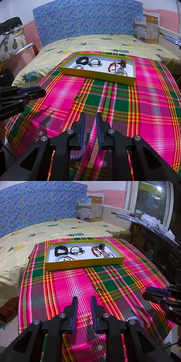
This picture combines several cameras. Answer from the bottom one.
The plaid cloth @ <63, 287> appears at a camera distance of 210 mm.
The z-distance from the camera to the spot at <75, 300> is 107 mm.
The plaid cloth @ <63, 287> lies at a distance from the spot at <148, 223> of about 884 mm.
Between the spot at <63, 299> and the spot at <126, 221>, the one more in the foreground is the spot at <63, 299>.
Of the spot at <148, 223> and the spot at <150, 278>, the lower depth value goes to the spot at <150, 278>.
